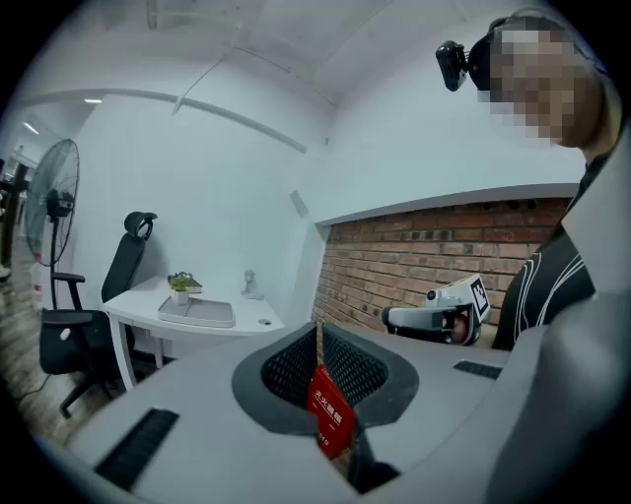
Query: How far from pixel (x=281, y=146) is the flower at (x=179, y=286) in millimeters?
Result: Looks like 1302 millimeters.
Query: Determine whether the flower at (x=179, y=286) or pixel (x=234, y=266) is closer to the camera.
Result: The flower at (x=179, y=286), it seems.
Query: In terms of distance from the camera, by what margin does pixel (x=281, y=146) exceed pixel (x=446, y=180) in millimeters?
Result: Estimated 721 millimeters.
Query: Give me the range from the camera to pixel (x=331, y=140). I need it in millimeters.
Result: I'd say 1274 millimeters.
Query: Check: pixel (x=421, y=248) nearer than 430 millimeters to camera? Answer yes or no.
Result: No
